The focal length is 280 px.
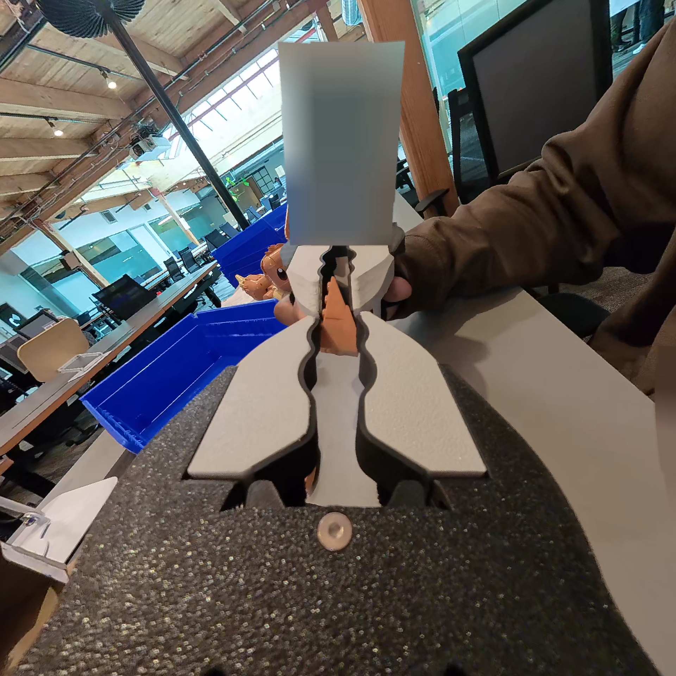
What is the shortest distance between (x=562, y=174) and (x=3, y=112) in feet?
19.591

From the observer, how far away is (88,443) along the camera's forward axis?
9.178ft

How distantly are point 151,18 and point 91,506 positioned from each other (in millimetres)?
5831

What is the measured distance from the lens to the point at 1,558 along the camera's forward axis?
257 mm

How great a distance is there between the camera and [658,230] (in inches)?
9.99

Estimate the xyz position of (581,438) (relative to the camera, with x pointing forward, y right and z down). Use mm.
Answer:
(179, 154, 64)

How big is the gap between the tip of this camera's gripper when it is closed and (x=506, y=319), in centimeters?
22.7

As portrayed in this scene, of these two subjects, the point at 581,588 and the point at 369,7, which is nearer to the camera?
the point at 581,588

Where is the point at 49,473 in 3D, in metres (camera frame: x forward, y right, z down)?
(2.651, -2.697, 1.262)

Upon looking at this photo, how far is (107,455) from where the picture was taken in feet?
1.549

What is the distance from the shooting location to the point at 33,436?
1.329 meters

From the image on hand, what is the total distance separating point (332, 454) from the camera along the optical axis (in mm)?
261

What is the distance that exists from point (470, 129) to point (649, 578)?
170.0 centimetres

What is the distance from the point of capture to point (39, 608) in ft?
0.892

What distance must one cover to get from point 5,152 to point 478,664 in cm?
660.3

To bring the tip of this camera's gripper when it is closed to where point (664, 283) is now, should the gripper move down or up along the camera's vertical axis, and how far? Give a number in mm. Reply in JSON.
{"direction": "up", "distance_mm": 34}

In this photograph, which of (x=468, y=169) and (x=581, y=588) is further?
(x=468, y=169)

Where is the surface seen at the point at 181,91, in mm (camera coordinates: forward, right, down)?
(4901, -2710, -4268)

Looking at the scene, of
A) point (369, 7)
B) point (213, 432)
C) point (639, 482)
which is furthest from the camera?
point (369, 7)

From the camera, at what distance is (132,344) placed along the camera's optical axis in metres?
2.030

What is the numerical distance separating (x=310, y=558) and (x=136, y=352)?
238.4 centimetres

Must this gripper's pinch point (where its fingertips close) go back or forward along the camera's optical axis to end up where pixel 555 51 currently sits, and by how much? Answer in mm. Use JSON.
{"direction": "forward", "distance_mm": 433}

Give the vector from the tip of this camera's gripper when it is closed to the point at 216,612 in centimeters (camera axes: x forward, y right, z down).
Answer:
(-10.3, -1.7, 4.9)

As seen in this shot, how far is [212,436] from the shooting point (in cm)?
7.1

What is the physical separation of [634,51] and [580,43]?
4.797 m

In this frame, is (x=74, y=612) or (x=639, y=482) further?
(x=639, y=482)

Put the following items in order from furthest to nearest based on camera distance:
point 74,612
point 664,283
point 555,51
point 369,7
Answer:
point 369,7, point 555,51, point 664,283, point 74,612
